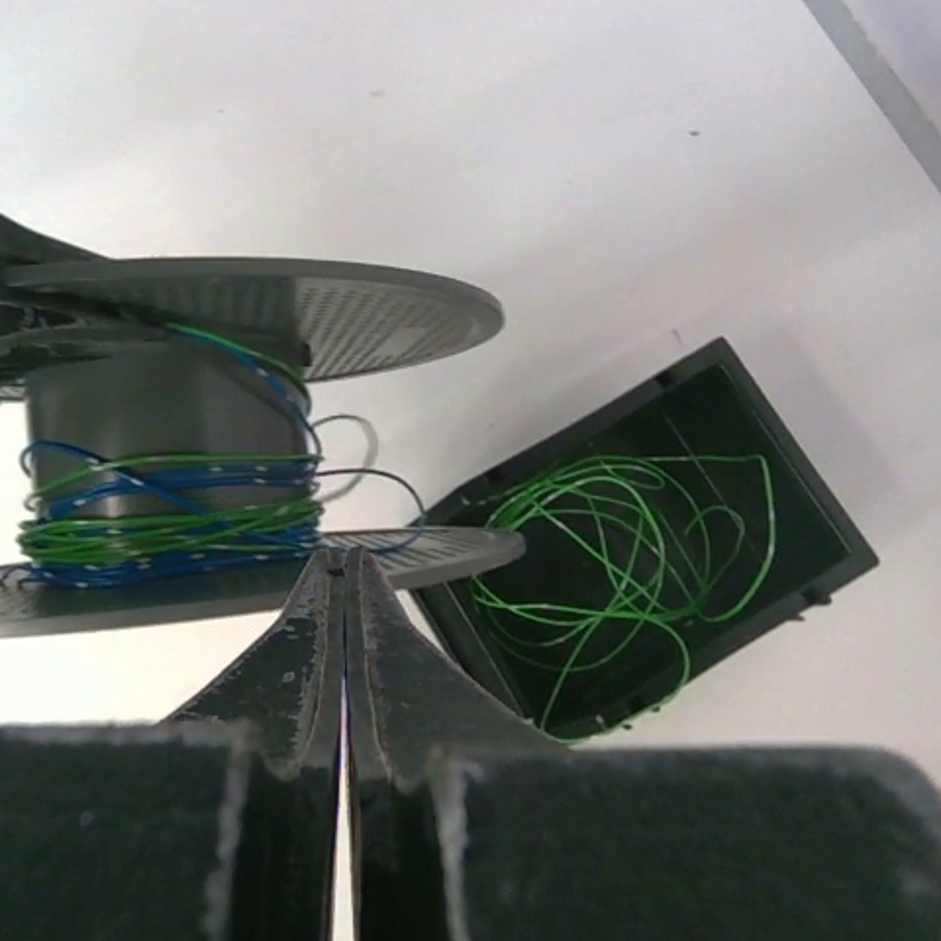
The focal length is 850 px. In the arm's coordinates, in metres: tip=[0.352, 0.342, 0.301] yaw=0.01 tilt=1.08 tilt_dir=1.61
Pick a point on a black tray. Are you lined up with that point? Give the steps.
Black tray: at (696, 412)
Going straight down, the gripper lands at: (373, 608)
Offset right in the picture ≈ 0.161 m
Offset up in the picture ≈ 0.094 m
Picture right, in the arm's axes = (cos(yaw), sin(yaw)) = (cos(0.01), sin(0.01)) = (1.000, 0.010)
Picture up, in the arm's axes = (-sin(yaw), cos(yaw)) = (-0.010, 1.000)
Move = offset right × picture right + offset up × picture up = 0.161 × (1.000, 0.010) + 0.094 × (-0.010, 1.000) = (0.160, 0.096) m
New position = tip + move = (0.352, 0.342) + (0.160, 0.096) = (0.512, 0.438) m
Length of the move = √(0.160² + 0.096²) = 0.187 m
Lined up (within 0.02 m)? 0.187 ≥ 0.02, so no
